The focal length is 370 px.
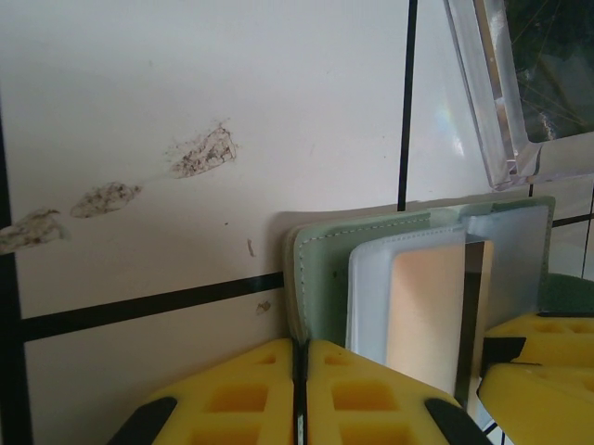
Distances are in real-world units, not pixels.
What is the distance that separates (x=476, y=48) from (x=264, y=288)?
0.114 metres

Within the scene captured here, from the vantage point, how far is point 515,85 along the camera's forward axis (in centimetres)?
13.8

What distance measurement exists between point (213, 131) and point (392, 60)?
0.197 ft

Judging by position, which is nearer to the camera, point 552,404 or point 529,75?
point 552,404

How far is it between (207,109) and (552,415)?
12.6cm

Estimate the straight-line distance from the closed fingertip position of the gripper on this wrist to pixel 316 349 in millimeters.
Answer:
13

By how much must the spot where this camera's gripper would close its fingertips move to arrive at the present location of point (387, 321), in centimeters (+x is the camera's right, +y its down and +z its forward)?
(2.5, -0.6, 1.2)

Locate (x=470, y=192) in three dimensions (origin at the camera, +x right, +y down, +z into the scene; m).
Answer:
(0.067, -0.012, 0.140)

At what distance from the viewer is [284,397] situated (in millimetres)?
64

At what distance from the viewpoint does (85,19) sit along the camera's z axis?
0.059m

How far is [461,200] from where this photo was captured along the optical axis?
137mm

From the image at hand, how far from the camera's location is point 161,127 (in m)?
0.069

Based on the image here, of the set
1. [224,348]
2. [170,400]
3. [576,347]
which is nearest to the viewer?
[170,400]

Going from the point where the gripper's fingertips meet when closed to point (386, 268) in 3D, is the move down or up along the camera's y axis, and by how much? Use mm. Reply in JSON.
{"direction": "up", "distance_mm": 22}

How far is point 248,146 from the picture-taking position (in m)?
0.080

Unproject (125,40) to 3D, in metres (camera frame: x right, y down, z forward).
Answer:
(-0.029, -0.032, 0.063)

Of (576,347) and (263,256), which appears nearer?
(263,256)

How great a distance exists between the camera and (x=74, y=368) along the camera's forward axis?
0.213ft

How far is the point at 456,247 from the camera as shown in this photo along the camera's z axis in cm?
12.2

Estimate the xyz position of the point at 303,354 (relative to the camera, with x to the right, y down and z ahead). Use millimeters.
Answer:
(2, 30, 83)

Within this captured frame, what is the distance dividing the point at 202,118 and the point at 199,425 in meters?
0.055

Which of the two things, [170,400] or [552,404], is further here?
[552,404]

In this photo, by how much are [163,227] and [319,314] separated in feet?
0.148

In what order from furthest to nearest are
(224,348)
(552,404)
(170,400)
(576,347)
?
(576,347), (552,404), (224,348), (170,400)

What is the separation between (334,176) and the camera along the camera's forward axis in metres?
0.097

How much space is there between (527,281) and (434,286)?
0.280 ft

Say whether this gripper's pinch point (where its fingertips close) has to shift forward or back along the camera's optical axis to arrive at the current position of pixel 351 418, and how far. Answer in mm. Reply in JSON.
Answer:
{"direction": "back", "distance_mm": 36}
